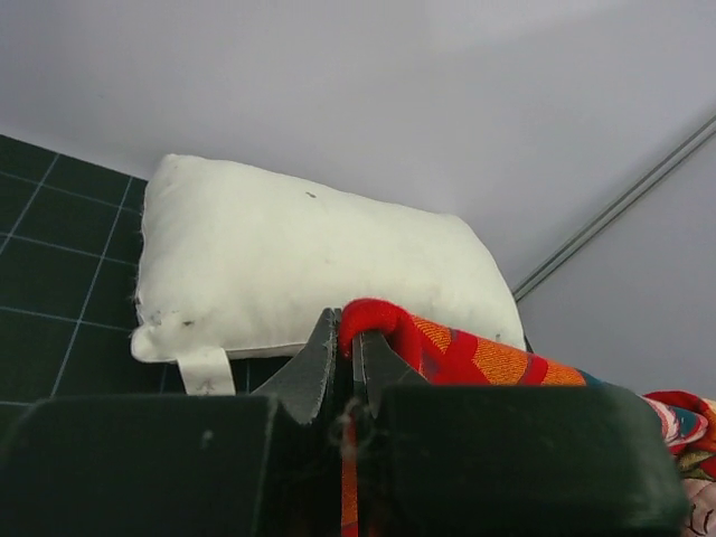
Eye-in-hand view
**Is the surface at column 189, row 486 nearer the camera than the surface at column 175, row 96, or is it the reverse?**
The surface at column 189, row 486

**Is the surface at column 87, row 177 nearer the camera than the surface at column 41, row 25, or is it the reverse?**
The surface at column 41, row 25

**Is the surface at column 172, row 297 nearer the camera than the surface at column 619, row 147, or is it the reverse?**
The surface at column 172, row 297

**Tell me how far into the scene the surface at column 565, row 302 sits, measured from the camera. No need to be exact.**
1.03 m

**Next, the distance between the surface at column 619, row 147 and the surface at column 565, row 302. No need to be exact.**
0.37 m

